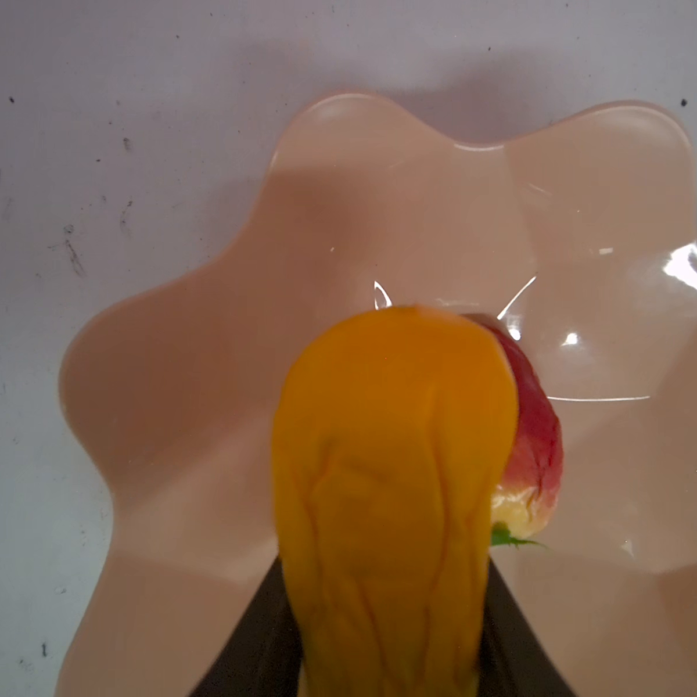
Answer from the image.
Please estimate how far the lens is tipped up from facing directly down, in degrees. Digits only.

1

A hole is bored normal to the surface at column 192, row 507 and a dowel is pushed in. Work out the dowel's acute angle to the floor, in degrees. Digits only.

46

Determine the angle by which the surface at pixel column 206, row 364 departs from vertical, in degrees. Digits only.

43

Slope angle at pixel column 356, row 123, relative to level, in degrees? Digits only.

47

